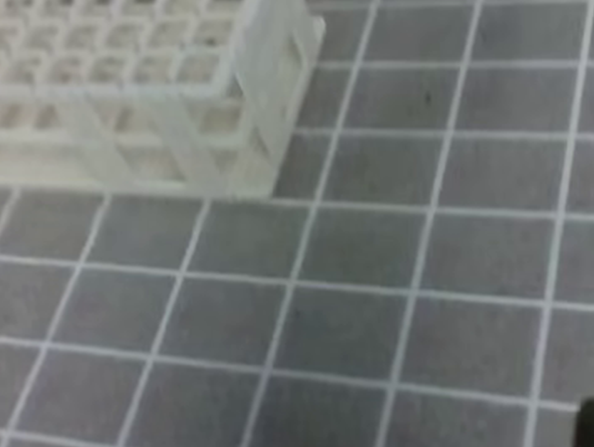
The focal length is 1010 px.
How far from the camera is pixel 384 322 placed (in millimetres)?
368

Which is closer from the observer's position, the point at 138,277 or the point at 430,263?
the point at 430,263

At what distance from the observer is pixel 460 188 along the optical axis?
396 mm

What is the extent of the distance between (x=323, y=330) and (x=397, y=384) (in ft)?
0.118

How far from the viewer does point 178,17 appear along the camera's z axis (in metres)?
0.398

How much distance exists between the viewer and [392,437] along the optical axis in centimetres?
34.1

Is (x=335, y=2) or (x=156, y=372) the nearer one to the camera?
(x=156, y=372)

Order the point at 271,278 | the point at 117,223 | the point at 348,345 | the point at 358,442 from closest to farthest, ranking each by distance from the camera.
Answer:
the point at 358,442
the point at 348,345
the point at 271,278
the point at 117,223

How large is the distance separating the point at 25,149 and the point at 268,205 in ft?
0.363

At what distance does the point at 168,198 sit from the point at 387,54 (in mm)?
115

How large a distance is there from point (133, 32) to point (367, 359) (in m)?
0.161

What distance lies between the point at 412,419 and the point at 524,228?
8.6cm

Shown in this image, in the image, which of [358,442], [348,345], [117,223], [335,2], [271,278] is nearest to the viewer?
[358,442]

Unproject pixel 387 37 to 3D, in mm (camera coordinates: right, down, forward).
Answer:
(40, -82, 455)

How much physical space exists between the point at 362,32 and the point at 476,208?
0.377 feet

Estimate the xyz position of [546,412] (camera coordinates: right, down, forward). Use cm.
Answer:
(8.1, 6.2, 33.3)

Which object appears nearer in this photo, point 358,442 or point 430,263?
point 358,442

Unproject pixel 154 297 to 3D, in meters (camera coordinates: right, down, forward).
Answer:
(-0.056, 0.029, 0.401)

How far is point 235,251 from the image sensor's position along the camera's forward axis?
404 mm

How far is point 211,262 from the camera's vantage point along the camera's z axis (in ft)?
1.326

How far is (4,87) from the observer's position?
1.298ft

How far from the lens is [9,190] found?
0.457m

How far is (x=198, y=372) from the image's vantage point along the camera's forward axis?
374 mm
